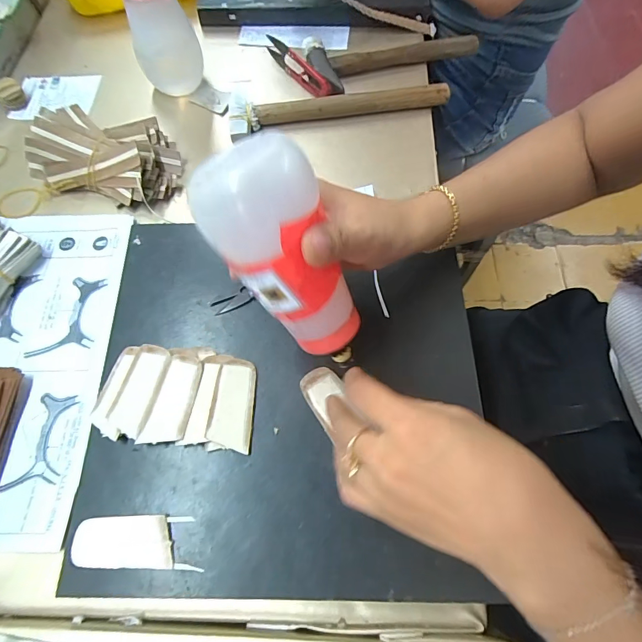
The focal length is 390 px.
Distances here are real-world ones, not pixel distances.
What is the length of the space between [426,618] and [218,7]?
27.06 inches

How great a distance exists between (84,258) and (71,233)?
1.39 inches

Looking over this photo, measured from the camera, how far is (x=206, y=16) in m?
0.510

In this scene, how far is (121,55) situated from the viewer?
50.0 centimetres

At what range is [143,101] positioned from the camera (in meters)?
0.474

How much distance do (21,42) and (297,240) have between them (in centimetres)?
59.2

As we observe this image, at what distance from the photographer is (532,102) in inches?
29.19

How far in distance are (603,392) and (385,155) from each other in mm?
316

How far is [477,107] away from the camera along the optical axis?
2.002ft

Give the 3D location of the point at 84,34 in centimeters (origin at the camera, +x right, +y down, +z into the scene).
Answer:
(-31.8, -38.5, 52.4)

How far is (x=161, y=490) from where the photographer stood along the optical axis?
28.4 cm

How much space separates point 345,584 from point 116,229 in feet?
1.220

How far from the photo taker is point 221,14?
509mm

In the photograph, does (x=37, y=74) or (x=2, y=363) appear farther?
(x=37, y=74)

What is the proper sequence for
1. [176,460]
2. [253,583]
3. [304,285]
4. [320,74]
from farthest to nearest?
1. [320,74]
2. [176,460]
3. [253,583]
4. [304,285]

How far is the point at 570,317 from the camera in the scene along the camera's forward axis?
0.396 m

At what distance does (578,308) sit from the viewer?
39.9 centimetres

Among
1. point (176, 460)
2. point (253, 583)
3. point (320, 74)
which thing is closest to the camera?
point (253, 583)

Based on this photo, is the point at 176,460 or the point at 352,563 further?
the point at 176,460

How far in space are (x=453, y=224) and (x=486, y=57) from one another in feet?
1.428

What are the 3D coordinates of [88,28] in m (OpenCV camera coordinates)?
(-0.315, -0.397, 0.529)

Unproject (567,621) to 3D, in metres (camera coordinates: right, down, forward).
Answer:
(0.108, 0.132, 0.171)

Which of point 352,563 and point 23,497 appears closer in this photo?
point 352,563
